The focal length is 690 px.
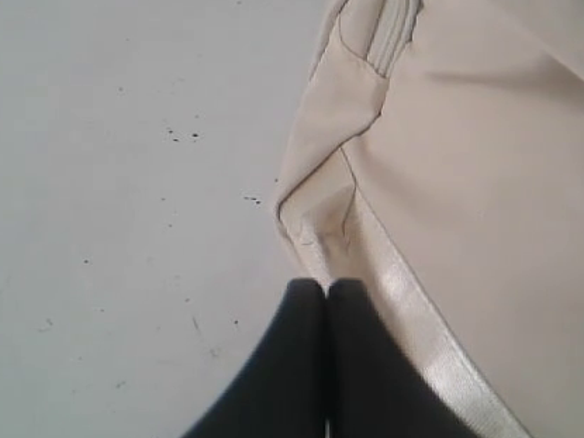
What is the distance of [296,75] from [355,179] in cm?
12.7

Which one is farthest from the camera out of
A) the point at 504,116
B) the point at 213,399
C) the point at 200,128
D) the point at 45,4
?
the point at 45,4

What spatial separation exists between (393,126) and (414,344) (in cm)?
8.3

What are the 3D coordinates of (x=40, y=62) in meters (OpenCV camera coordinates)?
(-0.156, -0.097, 0.429)

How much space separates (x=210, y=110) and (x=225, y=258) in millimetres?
102

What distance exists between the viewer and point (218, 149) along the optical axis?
0.355 meters

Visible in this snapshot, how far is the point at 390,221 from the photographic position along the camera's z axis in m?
0.260

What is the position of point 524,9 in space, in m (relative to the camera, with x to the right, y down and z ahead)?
(0.048, -0.043, 0.139)

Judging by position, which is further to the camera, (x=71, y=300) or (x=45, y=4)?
(x=45, y=4)

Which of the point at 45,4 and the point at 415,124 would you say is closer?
the point at 415,124

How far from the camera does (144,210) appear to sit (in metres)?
0.335

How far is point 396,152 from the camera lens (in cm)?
26.5

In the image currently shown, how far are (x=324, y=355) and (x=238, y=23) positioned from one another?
14.53 inches

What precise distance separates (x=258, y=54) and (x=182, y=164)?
95 mm

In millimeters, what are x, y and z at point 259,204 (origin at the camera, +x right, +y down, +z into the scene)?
(-15, -7, 327)

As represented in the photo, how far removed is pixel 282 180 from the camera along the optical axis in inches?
12.46

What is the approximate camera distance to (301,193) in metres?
0.297

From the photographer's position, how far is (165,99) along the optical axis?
38.8 centimetres

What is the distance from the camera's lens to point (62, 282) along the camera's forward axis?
0.315 meters

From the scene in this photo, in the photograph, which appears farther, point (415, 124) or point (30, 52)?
point (30, 52)

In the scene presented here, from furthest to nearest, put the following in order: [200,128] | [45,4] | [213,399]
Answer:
[45,4]
[200,128]
[213,399]

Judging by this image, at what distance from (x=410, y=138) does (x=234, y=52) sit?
185 mm

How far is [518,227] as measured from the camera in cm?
21.1
